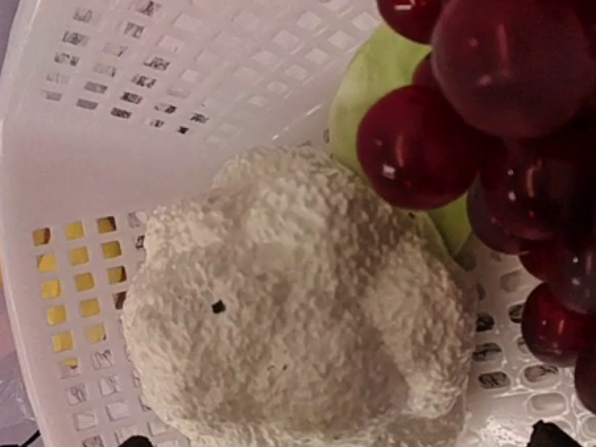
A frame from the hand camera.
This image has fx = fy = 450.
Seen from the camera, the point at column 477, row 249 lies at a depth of 12 centimetres.
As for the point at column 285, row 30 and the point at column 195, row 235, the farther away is the point at column 285, row 30.
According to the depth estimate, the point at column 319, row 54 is 16 centimetres from the camera.
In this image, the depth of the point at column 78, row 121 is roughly 17 centimetres.
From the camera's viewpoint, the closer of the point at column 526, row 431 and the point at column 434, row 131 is the point at column 434, row 131.
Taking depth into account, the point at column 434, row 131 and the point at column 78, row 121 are 15 centimetres apart.
